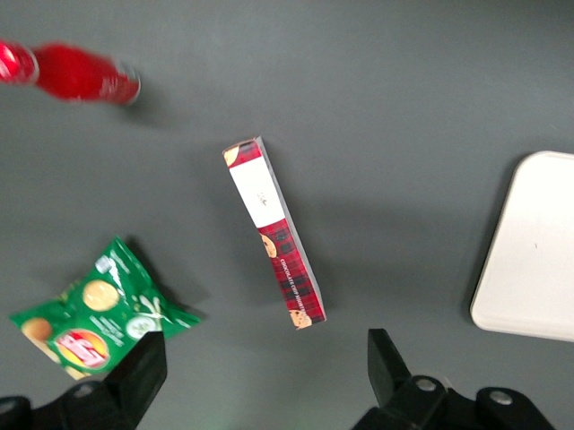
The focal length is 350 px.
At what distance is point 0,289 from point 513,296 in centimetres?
77.7

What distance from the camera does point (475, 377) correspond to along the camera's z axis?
1.875ft

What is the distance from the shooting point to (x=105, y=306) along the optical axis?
0.487 metres

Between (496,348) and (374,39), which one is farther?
(496,348)

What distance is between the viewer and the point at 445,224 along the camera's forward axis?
0.493 meters

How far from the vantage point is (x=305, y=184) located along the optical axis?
477 mm

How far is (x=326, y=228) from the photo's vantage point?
0.497m

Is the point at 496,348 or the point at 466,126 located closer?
the point at 466,126

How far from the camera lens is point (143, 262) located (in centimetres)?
51.6

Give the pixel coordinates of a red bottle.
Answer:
(76, 72)

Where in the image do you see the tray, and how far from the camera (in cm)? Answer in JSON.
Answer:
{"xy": [529, 251], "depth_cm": 49.8}

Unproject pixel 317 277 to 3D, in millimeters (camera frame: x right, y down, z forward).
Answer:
(41, 86, 519)

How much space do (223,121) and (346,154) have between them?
167 millimetres

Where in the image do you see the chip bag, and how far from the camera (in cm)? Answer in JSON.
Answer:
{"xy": [94, 309], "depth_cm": 48.9}

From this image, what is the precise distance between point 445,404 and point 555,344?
0.609m

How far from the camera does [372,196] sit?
481 mm

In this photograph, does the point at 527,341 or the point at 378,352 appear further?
the point at 527,341

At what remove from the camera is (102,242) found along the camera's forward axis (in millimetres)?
503

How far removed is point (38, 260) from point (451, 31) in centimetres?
64.3

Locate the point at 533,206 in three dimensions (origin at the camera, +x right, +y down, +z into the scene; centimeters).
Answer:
(33.7, -1.8, 47.8)
